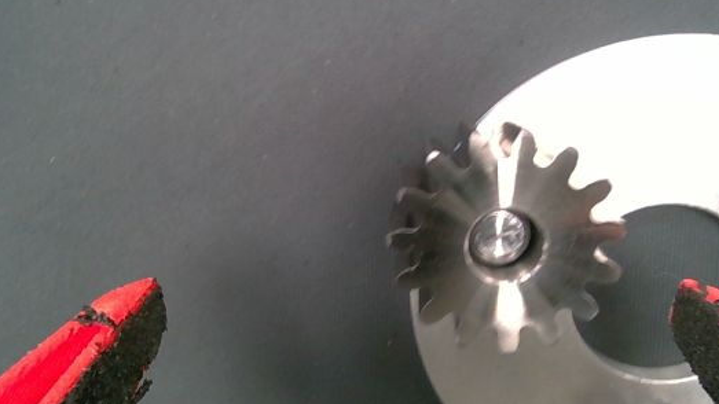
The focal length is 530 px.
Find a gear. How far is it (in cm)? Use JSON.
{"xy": [495, 237], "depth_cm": 10.9}
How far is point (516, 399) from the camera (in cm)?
14.4
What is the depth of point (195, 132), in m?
0.147
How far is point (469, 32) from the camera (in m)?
0.137
